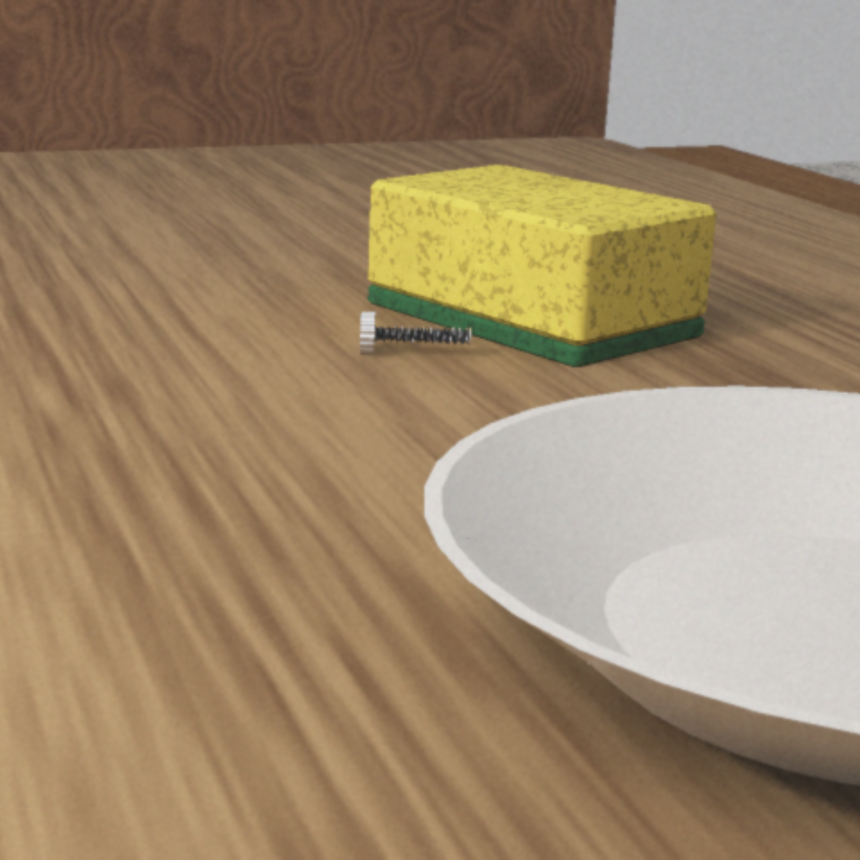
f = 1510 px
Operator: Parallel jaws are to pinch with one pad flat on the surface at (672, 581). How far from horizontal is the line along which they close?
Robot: about 90°
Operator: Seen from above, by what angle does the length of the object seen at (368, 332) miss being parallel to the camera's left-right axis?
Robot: about 1°
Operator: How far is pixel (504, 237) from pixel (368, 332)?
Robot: about 48 mm
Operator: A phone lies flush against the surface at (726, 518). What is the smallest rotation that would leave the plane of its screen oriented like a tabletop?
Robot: about 29°
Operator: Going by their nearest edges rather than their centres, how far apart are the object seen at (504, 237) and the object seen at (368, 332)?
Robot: about 14 mm
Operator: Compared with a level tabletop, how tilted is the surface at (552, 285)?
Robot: about 90°
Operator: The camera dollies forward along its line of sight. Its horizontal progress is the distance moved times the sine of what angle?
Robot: about 71°
